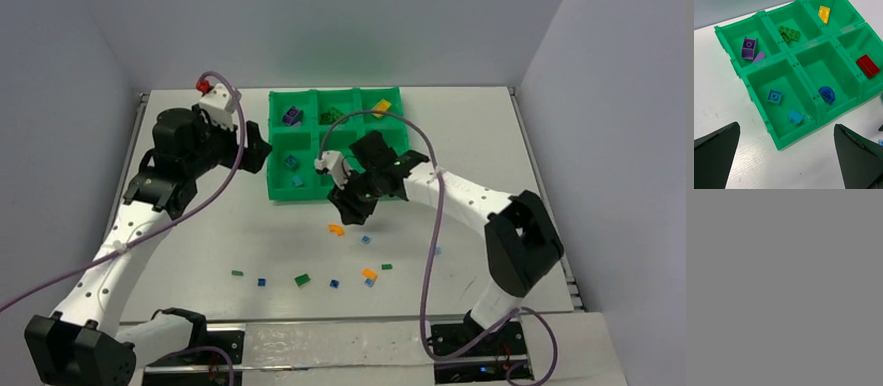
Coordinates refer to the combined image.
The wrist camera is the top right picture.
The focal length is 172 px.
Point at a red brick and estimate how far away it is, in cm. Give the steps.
Position in the image: (867, 65)
Endpoints: (860, 57), (875, 75)
Size in the image = √((875 - 860)² + (75 - 57)²) = 23 px
Physical size ≈ 6.5 cm
Distance = focal length × physical size / size in the image = 172 × 6.5 / 23 = 48.6 cm
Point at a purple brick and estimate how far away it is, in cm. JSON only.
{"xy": [748, 47], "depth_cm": 43.7}
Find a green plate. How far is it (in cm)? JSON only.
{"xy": [789, 33], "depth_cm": 49.4}
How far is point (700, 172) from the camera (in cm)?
8.9
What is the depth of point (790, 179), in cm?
38.0
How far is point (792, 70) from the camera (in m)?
0.392
